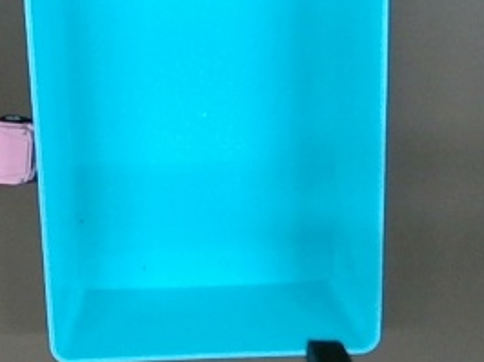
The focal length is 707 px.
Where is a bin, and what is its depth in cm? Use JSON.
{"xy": [366, 133], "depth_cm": 49.5}
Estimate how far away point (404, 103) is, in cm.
57.4
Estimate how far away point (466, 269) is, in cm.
59.6
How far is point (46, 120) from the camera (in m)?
0.508
